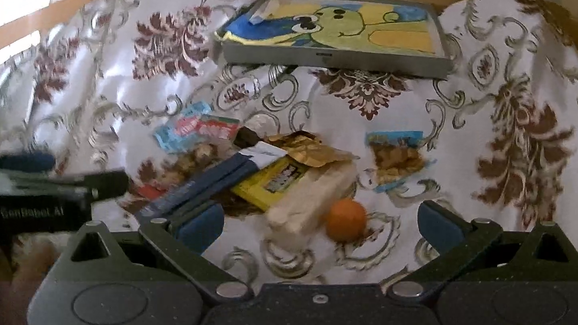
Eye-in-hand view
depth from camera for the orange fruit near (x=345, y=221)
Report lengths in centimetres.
About 24.4 centimetres.
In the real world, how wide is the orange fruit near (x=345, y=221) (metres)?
I'd put it at 0.036 metres.
